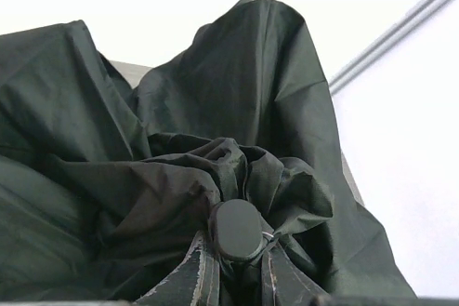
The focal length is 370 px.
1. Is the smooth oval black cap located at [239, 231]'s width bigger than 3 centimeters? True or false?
false
